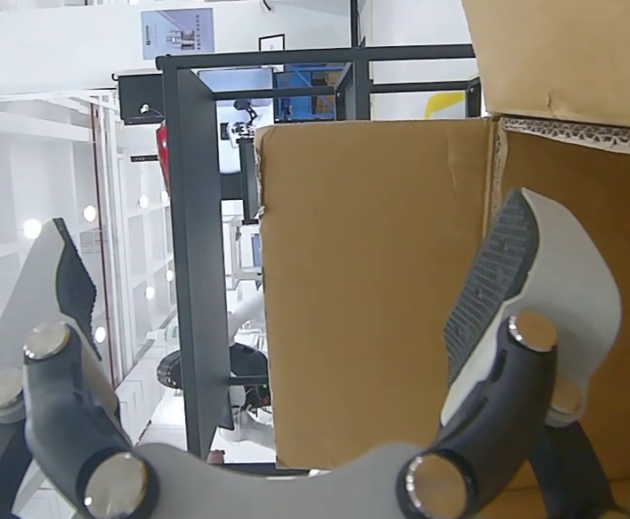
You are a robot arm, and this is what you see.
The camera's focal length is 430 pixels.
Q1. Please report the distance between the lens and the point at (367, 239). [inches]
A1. 9.2 inches.

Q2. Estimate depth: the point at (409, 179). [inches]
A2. 8.6 inches.

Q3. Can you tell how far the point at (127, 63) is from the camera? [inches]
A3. 146.6 inches.

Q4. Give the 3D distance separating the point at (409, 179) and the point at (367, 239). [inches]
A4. 1.5 inches.

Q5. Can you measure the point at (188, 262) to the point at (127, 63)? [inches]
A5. 148.9 inches.

